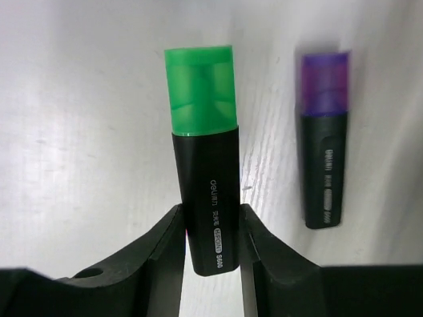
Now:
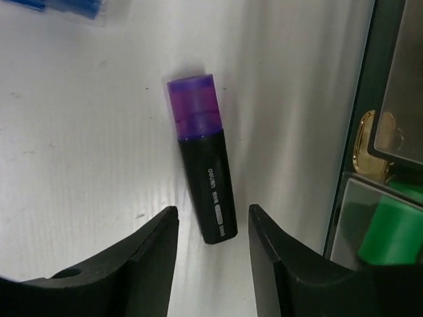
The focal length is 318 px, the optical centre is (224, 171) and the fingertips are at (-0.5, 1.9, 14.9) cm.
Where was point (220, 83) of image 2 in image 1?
[352, 63]
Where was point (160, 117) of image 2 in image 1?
[285, 90]
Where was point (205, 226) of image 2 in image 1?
[309, 210]
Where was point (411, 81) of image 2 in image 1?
out of view
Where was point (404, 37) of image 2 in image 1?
out of view
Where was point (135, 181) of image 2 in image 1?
[250, 152]
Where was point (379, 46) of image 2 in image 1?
out of view
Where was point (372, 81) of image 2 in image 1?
out of view
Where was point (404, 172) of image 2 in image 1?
out of view
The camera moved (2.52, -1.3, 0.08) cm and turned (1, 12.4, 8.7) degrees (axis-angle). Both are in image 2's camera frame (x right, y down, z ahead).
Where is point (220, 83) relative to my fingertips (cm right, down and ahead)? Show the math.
Match in image 1: (352, 63)
Lens distortion: small
Corrected for the turn = (352, 63) rotated by (-1, -12.4, -8.7) degrees = (261, 63)
Shift in x = 261 - 220 = 41 px
Pixels from centre = 261 - 224 = 37 px
Depth = (focal length * move right - pixels from centre * move ahead) / shift = (318 * 2.52 - 37 * 0.08) / 41 = (801.36 - 2.96) / 41 = 798.4 / 41 = 19.5 cm
Right of the camera = (x - centre x) * depth / focal length = (220 - 224) * 19.5 / 318 = -0.2 cm
Down from the camera = (y - centre y) * depth / focal length = (83 - 171) * 19.5 / 318 = -5.4 cm
From the fingertips = (right, down, depth) - fingertips = (-0.2, -5.4, 19.5) - (-0.5, 1.9, 14.9) = (0.3, -7.3, 4.6) cm
Would closing now pinch that exact spot? no
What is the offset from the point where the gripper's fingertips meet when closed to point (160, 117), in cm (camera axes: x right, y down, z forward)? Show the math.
Match in image 1: (285, 90)
Lens distortion: small
Corrected for the turn = (285, 90) rotated by (-1, -12.4, -8.7) degrees = (203, 94)
Shift in x = 203 - 160 = 43 px
Pixels from centre = 203 - 224 = -21 px
Depth = (focal length * move right - pixels from centre * move ahead) / shift = (318 * 2.52 - (-21) * 0.08) / 43 = (801.36 - (-1.68)) / 43 = 803.04 / 43 = 18.7 cm
Right of the camera = (x - centre x) * depth / focal length = (160 - 224) * 18.7 / 318 = -3.8 cm
Down from the camera = (y - centre y) * depth / focal length = (117 - 171) * 18.7 / 318 = -3.2 cm
From the fingertips = (right, down, depth) - fingertips = (-3.8, -3.2, 18.7) - (-0.5, 1.9, 14.9) = (-3.3, -5.1, 3.8) cm
Would closing now pinch that exact spot? no
